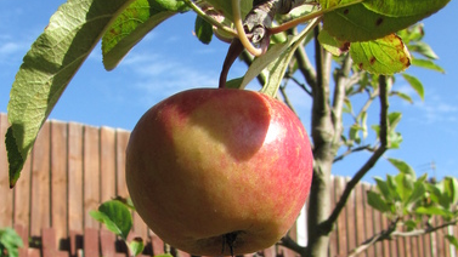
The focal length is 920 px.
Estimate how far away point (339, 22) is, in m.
0.35
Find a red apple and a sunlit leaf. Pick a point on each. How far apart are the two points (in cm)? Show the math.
Red apple: at (220, 171), depth ≈ 35.8 cm
Sunlit leaf: at (61, 58), depth ≈ 34.8 cm
Difference in the image plane ≈ 7.4 cm
Depth difference = 35.8 - 34.8 = 1.0 cm
Straight-line distance = √(difference in the image plane² + depth difference²) = √(7.4² + 1.0²) = 7.5 cm
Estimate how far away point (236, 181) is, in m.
0.36
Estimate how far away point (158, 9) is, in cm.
36.6
